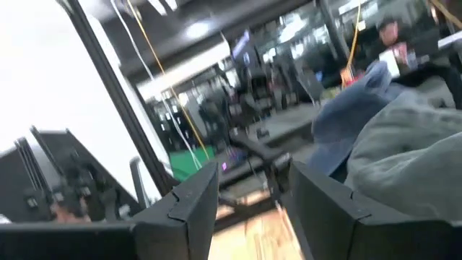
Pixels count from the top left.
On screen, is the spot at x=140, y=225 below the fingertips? Yes
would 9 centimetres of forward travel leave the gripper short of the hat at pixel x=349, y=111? Yes
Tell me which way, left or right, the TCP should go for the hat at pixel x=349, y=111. Right
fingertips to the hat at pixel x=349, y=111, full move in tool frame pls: 14.2 centimetres right, 3.2 centimetres down, 20.9 centimetres forward
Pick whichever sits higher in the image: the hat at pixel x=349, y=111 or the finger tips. The hat at pixel x=349, y=111
